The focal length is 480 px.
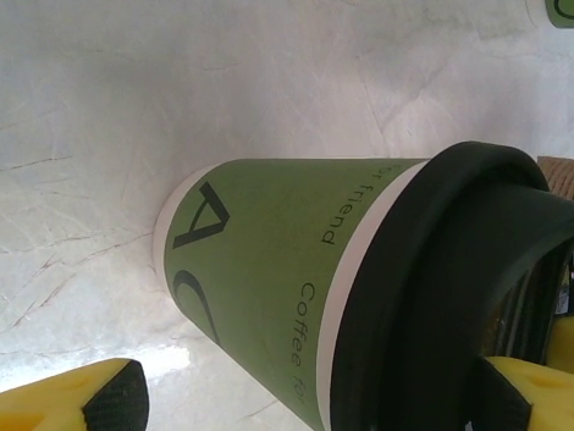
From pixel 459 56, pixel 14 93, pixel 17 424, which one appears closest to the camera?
pixel 17 424

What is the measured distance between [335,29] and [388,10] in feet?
0.136

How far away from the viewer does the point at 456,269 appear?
0.087 metres

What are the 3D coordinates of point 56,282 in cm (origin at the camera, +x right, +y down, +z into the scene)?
(-7.2, 2.1, 15.3)

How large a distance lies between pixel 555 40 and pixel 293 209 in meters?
0.368

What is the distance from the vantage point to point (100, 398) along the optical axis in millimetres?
76

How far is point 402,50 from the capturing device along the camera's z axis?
248 mm

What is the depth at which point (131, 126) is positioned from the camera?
0.160m

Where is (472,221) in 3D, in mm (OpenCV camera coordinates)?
(36, 1, 92)

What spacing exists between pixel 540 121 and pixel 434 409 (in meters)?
0.368

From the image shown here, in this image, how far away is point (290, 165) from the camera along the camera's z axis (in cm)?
14.2

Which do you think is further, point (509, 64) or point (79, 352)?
point (509, 64)

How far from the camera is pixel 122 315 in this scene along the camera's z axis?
0.558 ft

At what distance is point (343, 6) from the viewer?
21.4 cm

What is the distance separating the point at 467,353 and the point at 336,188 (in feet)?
0.154

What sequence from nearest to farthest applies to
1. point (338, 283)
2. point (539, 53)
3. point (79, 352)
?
point (338, 283) < point (79, 352) < point (539, 53)

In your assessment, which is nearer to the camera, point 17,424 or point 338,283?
point 17,424

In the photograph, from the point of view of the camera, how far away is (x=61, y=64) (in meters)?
0.143

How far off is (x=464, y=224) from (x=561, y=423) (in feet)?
0.127

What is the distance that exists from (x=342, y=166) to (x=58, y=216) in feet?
0.295

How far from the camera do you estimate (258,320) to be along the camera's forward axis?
0.113 m

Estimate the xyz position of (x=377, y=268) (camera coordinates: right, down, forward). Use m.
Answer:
(0.017, 0.010, 0.089)

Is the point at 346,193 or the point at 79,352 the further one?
the point at 79,352
